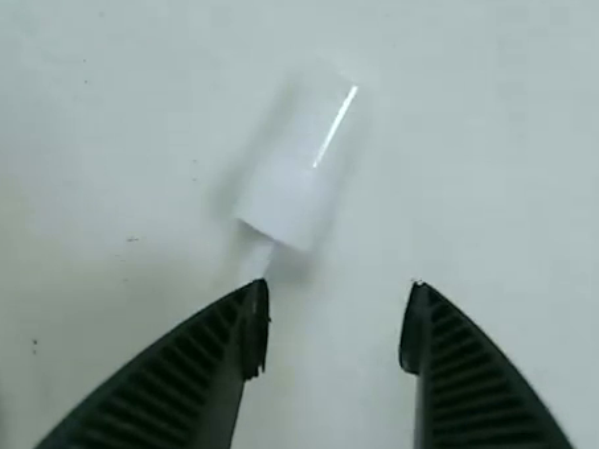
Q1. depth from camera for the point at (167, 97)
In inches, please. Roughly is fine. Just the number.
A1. 7

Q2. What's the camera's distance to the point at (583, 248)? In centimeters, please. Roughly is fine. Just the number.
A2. 17

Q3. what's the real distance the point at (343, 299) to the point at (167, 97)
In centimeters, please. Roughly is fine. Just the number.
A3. 8

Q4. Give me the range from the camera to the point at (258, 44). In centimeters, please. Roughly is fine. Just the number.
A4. 17

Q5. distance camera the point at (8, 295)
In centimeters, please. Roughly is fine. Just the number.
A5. 18

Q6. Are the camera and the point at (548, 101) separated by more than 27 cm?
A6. Nope.

